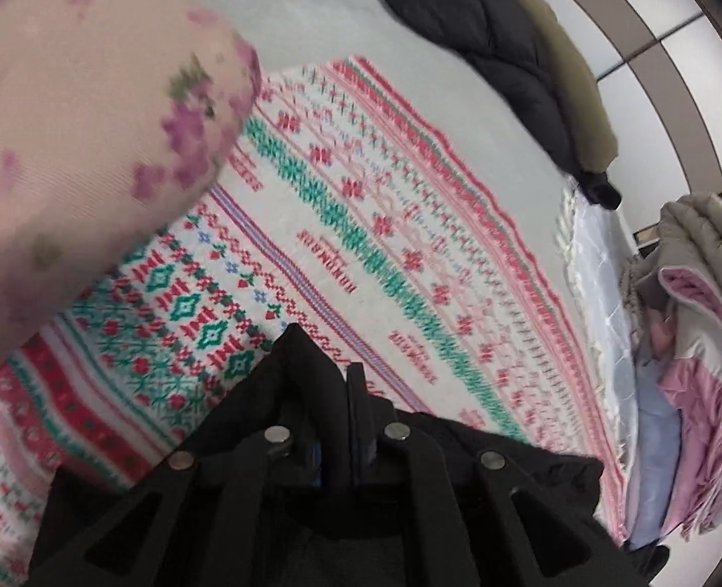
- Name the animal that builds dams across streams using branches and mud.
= The beaver builds dams across streams using branches and mud.
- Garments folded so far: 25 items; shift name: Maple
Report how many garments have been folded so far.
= 25 items have been folded so far.
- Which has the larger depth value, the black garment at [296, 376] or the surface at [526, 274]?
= surface at [526, 274]
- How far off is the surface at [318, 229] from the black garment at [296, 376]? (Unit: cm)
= 8.4
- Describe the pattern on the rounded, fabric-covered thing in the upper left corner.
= It has pinkish-purple flowers with touches of green on a pale pinkish-beige background.
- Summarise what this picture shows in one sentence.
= A black gripper is over dark fabric on a red, green and white patterned cloth, with a floral fabric shape at the upper left and a pile of clothes at the right.
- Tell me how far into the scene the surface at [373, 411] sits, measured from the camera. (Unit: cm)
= 9.3
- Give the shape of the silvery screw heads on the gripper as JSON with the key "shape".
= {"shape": "round"}
